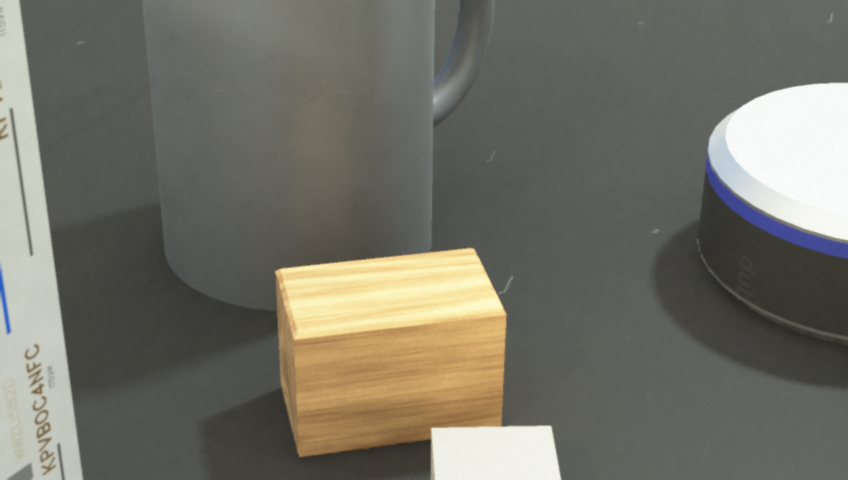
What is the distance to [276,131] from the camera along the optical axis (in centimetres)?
35.7

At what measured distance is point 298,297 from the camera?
328 mm

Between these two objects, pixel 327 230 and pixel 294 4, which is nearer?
pixel 294 4

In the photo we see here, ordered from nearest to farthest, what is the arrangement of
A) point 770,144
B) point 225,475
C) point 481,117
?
point 225,475 → point 770,144 → point 481,117

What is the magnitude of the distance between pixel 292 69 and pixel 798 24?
257 mm

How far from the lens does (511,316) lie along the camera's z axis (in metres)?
0.382

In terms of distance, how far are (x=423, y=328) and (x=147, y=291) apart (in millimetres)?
98

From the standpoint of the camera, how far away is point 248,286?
14.99 inches

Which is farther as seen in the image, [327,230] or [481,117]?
[481,117]

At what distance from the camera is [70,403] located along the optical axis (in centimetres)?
23.5

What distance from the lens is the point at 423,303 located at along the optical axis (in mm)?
327

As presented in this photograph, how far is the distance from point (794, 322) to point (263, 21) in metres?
0.146

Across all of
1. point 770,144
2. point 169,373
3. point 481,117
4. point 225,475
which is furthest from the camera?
point 481,117

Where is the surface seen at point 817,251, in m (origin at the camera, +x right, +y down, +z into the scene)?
(0.092, 0.003, 0.360)

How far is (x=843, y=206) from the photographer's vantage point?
36.0cm

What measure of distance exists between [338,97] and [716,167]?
0.323 feet

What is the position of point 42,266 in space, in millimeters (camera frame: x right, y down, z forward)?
(-55, 4, 221)

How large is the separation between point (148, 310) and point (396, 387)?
8.4 cm

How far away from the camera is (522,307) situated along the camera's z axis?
0.385 m

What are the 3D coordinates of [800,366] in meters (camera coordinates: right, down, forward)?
(0.089, 0.030, 0.365)

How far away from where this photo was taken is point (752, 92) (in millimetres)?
496

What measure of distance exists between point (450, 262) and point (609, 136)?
5.56 inches

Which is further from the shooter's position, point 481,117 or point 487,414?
point 481,117
